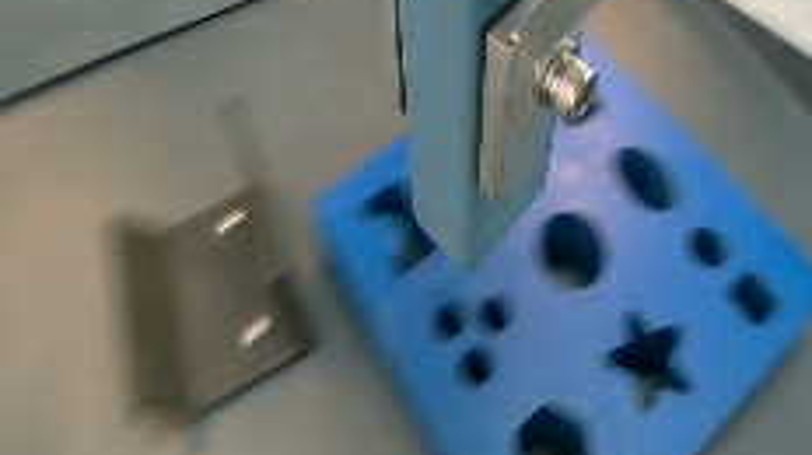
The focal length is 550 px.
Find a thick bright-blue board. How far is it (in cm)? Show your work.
Pixel: (642, 299)
Edge pixels: (419, 425), (704, 151)
Size in pixels = √((704 - 419)² + (425 - 151)²) = 395 px
Actual size ≈ 23.1 cm
Distance from the camera = focal length · actual size / size in pixels = 550 · 23.1 / 395 = 32.2 cm
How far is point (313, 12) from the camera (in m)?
0.522
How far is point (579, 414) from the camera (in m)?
0.290
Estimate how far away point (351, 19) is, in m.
0.515
